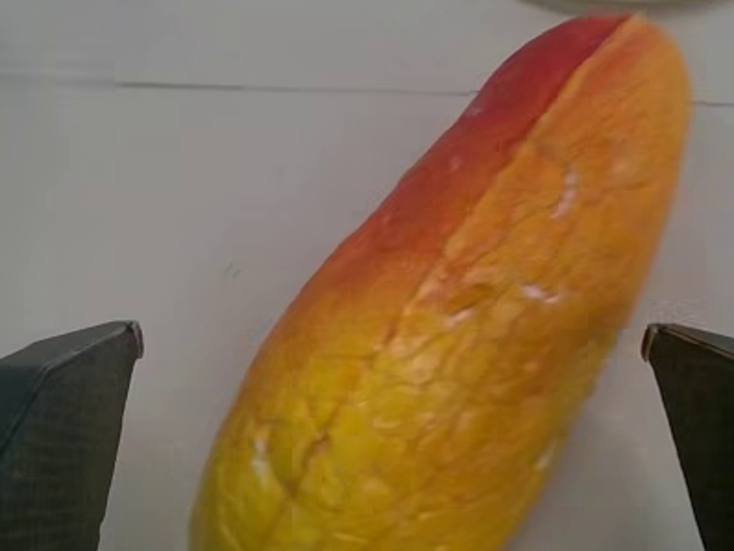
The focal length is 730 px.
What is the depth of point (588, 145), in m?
0.105
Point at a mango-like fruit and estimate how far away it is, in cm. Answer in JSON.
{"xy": [455, 354], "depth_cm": 9.0}
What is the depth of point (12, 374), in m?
0.072
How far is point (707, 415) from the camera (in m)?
0.084
